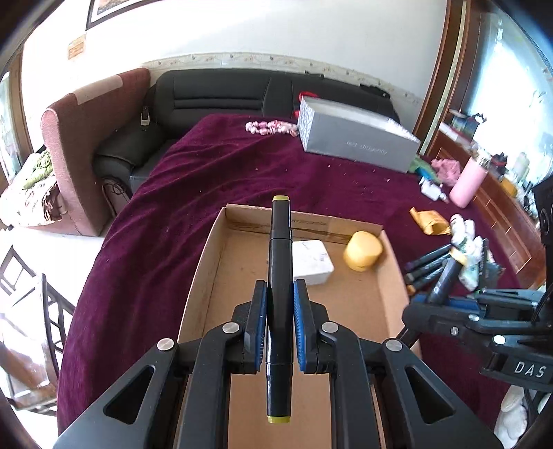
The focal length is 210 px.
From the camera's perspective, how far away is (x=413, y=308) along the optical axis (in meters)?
0.11

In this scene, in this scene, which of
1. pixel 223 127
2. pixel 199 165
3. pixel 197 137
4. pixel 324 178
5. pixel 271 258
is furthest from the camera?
pixel 223 127

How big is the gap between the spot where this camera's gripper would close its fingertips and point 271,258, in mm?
22

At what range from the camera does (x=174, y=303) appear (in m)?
0.18

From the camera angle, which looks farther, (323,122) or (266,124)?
(266,124)

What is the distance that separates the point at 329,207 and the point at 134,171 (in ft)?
3.44

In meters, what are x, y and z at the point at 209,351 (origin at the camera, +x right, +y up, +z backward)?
(-0.024, -0.041, -0.063)

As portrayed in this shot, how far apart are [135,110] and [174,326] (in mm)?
1511

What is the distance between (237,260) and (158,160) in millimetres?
1053

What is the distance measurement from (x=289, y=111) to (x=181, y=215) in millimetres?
1186

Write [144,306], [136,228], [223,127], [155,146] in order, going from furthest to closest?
[155,146], [223,127], [136,228], [144,306]

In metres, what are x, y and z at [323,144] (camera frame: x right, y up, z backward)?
(0.099, 0.190, -0.417)

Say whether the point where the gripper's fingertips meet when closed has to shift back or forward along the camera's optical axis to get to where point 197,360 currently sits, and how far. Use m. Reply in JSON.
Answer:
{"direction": "back", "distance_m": 0.072}

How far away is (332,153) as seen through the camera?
432 mm

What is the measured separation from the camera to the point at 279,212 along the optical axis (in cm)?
14.1

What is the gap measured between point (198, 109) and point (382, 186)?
49.20 inches

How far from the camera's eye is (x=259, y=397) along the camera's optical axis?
0.14 metres

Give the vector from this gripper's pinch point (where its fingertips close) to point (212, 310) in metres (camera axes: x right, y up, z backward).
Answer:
(-0.061, -0.037, -0.053)

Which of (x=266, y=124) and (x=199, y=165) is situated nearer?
(x=199, y=165)

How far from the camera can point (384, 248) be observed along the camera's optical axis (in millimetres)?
237

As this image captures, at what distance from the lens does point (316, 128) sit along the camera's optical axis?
39.3cm

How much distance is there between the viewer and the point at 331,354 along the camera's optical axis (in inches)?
2.64

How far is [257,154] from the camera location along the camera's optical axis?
0.39 metres

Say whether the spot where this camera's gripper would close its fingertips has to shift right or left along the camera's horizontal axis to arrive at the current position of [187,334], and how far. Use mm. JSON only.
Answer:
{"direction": "left", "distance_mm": 69}

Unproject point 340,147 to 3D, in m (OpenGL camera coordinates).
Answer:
(0.138, 0.187, -0.421)

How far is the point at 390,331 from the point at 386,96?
1705 millimetres

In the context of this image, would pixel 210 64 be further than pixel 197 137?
Yes
